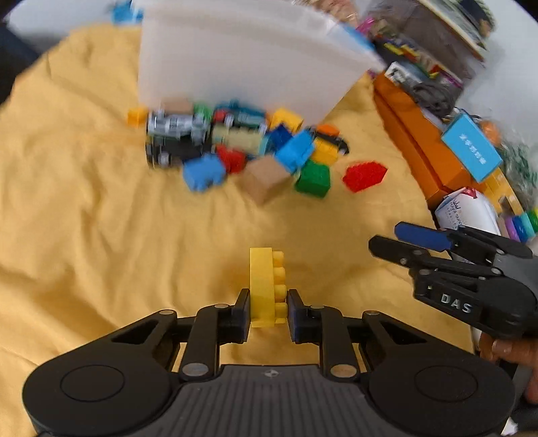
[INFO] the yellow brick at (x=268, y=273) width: 0.02 m
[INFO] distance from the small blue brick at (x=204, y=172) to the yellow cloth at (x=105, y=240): 0.10 m
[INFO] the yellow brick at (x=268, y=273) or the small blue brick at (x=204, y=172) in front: The yellow brick
